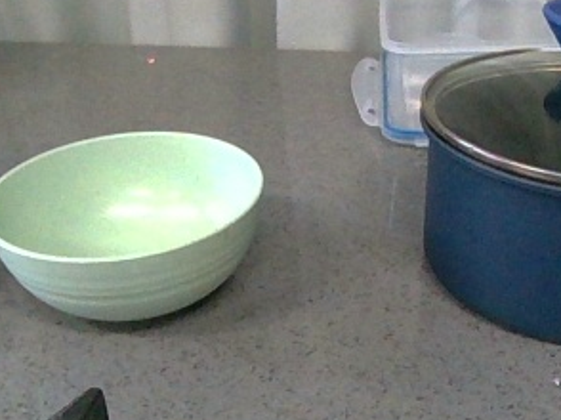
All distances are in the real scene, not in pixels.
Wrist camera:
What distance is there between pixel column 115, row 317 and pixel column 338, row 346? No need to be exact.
0.10 m
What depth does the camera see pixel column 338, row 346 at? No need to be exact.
0.34 m
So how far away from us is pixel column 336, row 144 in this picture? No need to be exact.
0.53 m
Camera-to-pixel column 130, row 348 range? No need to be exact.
0.34 m
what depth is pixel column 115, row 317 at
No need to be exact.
0.34 m
